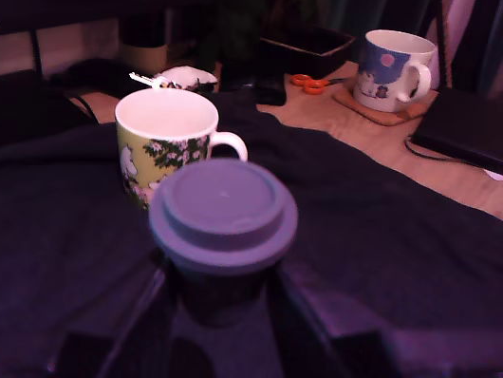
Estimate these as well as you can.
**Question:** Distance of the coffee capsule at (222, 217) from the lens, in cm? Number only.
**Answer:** 9.4

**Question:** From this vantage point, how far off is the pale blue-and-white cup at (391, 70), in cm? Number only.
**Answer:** 51.0

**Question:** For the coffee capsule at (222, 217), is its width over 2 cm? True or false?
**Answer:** True

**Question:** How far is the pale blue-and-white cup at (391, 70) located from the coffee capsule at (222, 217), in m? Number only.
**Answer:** 0.484

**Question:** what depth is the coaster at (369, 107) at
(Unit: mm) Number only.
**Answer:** 546

